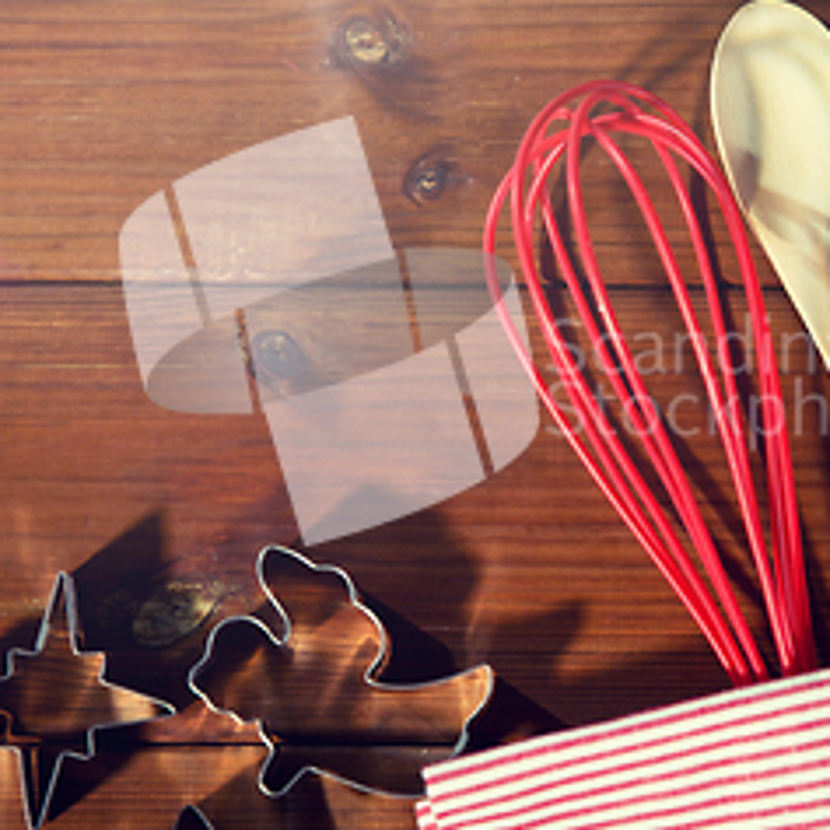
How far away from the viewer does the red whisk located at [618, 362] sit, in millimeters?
406
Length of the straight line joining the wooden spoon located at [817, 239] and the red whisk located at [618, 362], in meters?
0.074
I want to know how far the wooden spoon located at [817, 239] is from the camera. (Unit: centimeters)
39.0
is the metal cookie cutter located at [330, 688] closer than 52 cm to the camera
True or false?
true
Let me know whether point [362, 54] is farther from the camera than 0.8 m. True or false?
false
